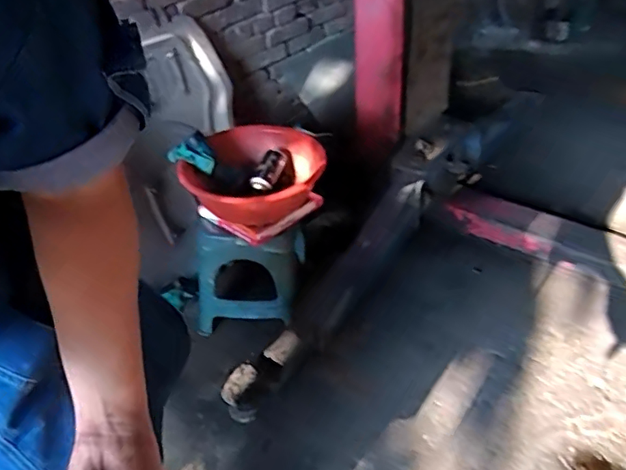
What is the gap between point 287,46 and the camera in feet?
6.795

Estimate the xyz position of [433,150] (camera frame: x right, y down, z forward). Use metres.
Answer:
(0.408, -0.286, 1.845)

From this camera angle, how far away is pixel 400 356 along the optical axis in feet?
4.811

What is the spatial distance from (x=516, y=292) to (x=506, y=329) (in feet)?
0.573

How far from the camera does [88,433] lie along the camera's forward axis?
17.25 inches

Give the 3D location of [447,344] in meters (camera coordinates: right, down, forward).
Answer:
(0.370, 0.301, 1.496)

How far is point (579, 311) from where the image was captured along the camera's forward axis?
1.555 meters

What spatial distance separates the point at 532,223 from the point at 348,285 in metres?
0.680

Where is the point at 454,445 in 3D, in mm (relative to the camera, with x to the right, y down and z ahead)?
(329, 488, 1265)

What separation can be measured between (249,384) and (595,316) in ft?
3.267

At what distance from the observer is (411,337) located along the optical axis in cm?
150.8

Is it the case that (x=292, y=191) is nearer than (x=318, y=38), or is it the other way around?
(x=292, y=191)

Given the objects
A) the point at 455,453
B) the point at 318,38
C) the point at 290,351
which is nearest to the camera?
the point at 455,453

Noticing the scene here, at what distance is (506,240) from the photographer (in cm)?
180.8

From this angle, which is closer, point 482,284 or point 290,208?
point 290,208

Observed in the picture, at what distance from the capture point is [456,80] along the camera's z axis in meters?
2.777

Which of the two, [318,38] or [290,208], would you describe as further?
[318,38]

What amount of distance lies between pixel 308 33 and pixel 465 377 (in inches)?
57.65

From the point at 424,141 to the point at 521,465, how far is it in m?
1.059

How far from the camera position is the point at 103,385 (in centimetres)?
44.2

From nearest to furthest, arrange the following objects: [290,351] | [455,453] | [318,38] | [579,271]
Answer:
1. [455,453]
2. [290,351]
3. [579,271]
4. [318,38]

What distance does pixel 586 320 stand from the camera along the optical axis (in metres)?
1.542

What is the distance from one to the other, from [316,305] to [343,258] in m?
0.197
